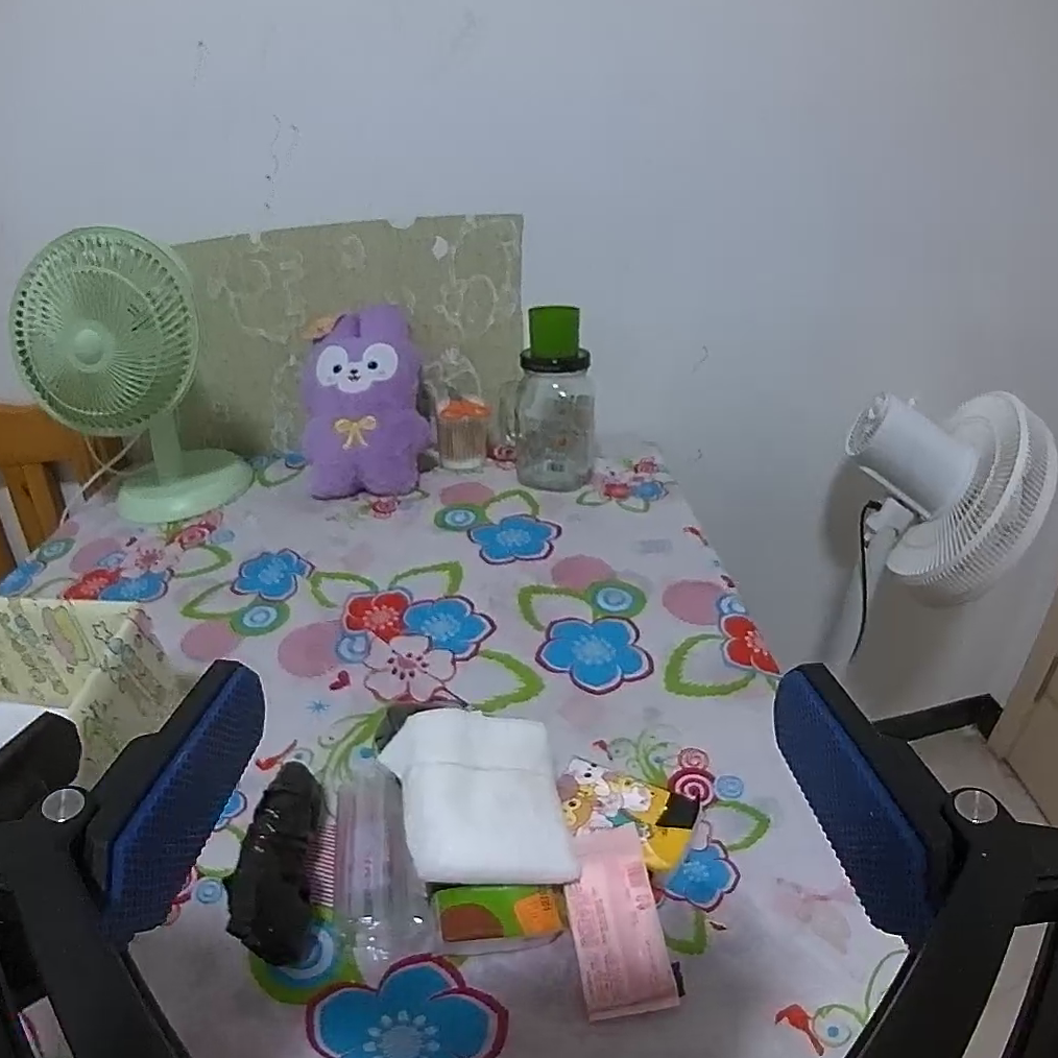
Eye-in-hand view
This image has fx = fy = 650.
To set a cup down as far from the purple plush toy at (363, 438) as possible, which side of the image should it go on, left or right?
1) left 2) right
2)
Would the purple plush toy at (363, 438) appear on the right or left if this photo were shown mirrored?
1) left 2) right
2)
Which direction, right or left, in the image should the green desk fan at (102, 320) be carried to place it onto the pink packet at (624, 966)?
1) right 2) left
1)
If a banner gradually covered the image from the top down, which of the white floor fan at (971, 481) or the green desk fan at (102, 320) would be hidden first?
1) the green desk fan 2) the white floor fan
1)
If the white floor fan at (971, 481) were pushed to the left in the image, would it end up nearer the photo's centre?
1) no 2) yes
2)
Suppose a depth sensor read the green desk fan at (102, 320) as exactly as far away as the pink packet at (624, 966), and the reading for the pink packet at (624, 966) was accurate. Was the reading for the green desk fan at (102, 320) too low or too high?
1) too low 2) too high
1)
